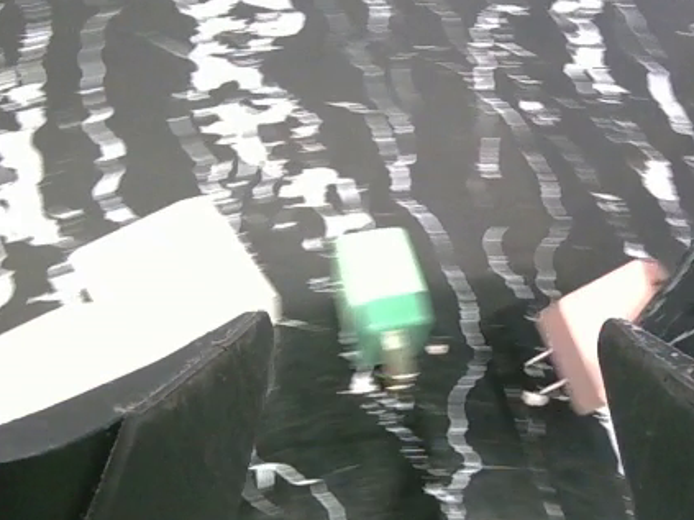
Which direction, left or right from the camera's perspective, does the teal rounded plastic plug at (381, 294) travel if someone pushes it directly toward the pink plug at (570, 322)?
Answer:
right
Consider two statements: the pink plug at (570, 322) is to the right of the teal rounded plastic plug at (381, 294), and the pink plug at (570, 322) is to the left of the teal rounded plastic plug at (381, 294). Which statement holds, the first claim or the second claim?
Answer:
the first claim
